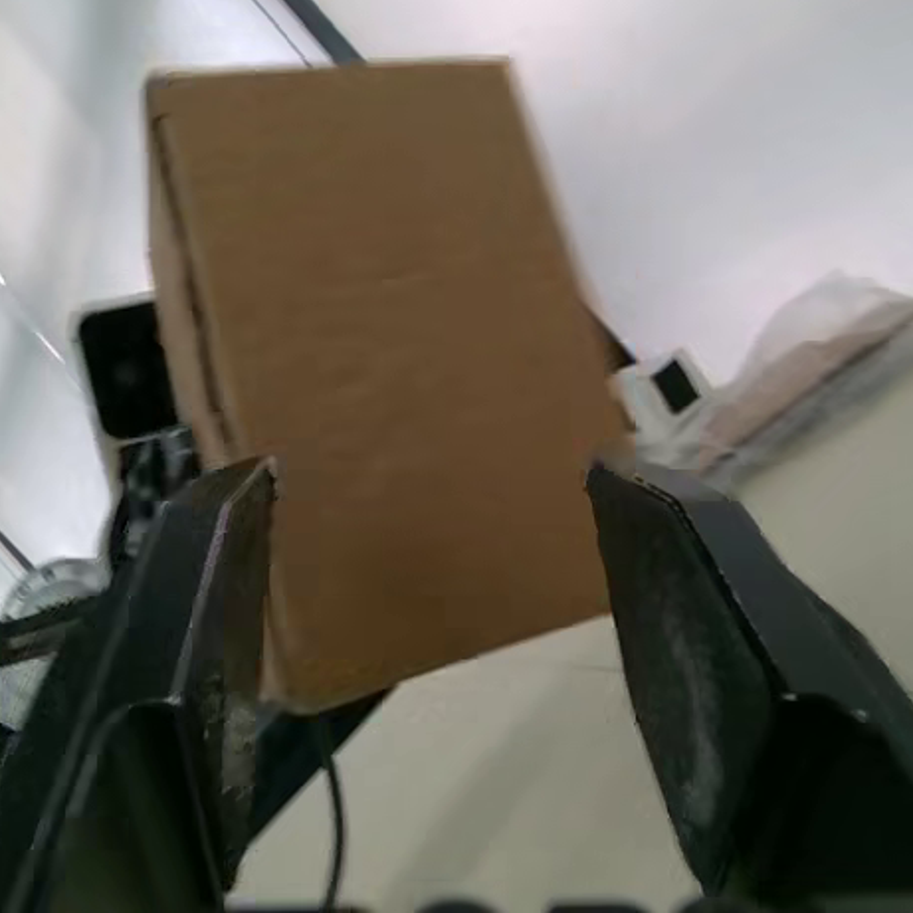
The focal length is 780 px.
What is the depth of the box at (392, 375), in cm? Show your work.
Actual size ≈ 9.1 cm
Opposite edges: (300, 69), (476, 654)
Size in pixels = √((476 - 300)² + (654 - 69)²) = 611 px
Distance from the camera = focal length × actual size / size in pixels = 780 × 9.1 / 611 = 11.6 cm
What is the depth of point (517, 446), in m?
0.116
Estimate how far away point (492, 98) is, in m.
0.125
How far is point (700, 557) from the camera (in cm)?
6.9
